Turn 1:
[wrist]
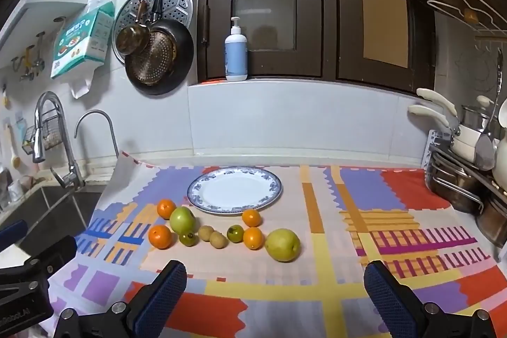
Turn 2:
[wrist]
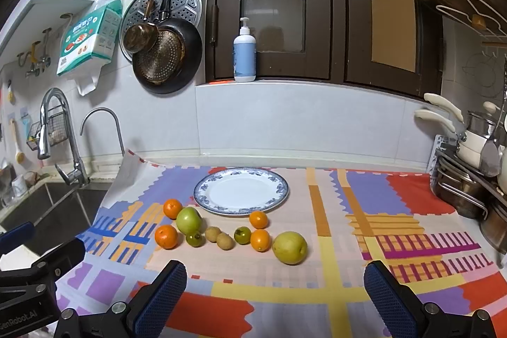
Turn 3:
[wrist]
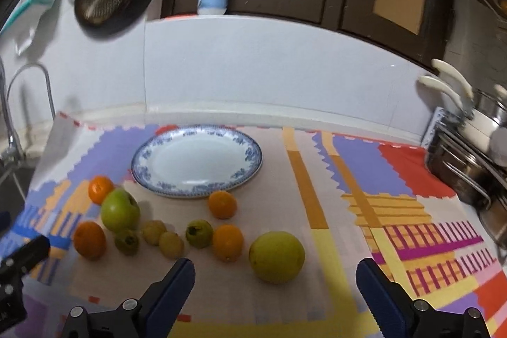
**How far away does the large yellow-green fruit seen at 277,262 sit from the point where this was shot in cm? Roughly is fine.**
17 cm.

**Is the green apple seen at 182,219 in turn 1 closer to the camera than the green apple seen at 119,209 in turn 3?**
Nope.

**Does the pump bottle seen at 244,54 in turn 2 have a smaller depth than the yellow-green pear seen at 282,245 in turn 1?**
Nope.

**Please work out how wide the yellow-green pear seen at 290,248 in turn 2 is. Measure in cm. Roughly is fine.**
5 cm.

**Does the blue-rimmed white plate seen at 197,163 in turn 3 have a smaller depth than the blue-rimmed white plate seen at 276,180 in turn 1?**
Yep.

